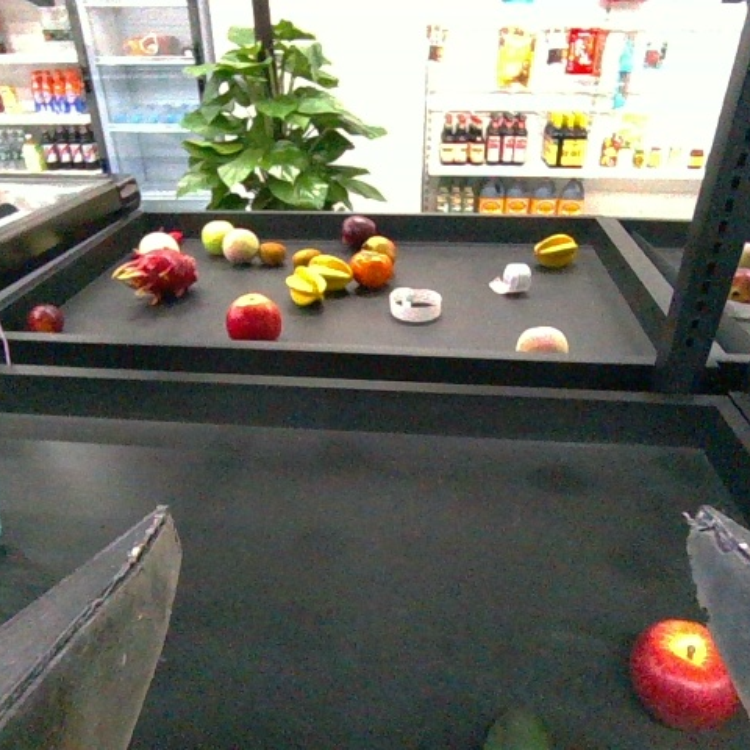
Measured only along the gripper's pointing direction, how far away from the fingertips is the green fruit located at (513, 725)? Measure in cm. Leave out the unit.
19.1
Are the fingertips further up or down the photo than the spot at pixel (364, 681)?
up
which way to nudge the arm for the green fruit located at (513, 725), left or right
right
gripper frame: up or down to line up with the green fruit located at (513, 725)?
down
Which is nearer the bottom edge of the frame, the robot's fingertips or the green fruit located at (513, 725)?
the green fruit located at (513, 725)
